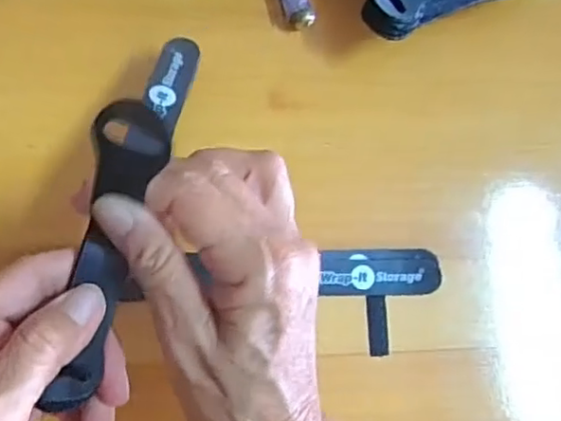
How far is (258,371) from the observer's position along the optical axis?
210 mm

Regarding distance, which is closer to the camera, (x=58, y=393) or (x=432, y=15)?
(x=58, y=393)

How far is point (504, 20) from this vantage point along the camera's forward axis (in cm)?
42.0

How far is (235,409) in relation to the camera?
21.2 centimetres

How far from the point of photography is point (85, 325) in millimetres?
220

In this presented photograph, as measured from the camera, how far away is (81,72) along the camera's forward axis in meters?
0.333

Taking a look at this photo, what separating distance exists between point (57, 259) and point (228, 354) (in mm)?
79

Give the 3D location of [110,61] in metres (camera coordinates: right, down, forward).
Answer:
(-0.093, -0.082, 0.336)

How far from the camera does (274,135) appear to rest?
35.0cm

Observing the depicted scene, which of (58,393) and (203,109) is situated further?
(203,109)

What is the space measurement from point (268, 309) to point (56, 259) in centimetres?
8.7

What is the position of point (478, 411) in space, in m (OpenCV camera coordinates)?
(0.111, 0.114, 0.368)

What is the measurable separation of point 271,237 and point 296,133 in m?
0.145

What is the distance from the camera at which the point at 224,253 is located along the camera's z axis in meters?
0.212

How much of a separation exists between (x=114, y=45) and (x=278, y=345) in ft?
0.674

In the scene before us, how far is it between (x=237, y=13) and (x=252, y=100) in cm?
5.2

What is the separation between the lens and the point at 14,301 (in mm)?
219

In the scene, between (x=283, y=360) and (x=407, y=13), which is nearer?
(x=283, y=360)

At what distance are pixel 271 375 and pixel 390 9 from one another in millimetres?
211

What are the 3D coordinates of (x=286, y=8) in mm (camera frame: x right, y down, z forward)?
(2, -114, 359)

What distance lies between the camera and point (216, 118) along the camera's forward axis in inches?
13.40
